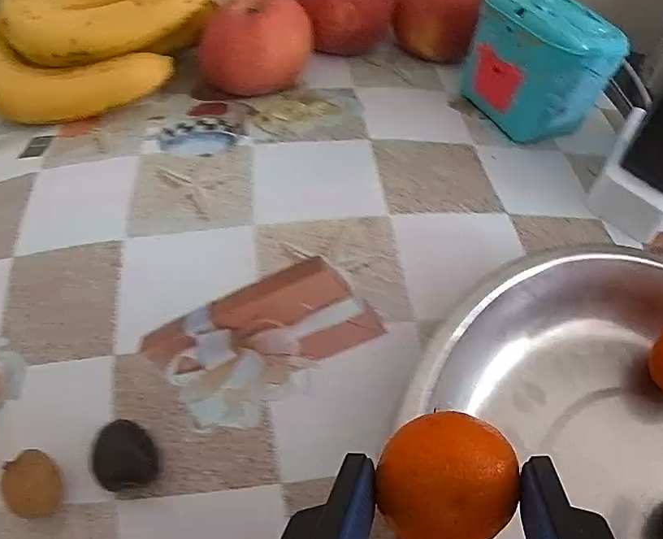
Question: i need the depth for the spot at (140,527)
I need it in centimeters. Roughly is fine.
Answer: Around 16 cm.

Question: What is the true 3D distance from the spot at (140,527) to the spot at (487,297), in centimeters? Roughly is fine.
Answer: approx 16 cm

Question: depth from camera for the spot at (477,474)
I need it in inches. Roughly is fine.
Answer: That's 4 in.

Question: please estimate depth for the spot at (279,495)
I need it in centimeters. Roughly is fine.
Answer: Roughly 17 cm.

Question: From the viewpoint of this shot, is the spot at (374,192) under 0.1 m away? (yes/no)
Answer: No

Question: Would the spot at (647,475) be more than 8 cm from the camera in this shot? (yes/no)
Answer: Yes

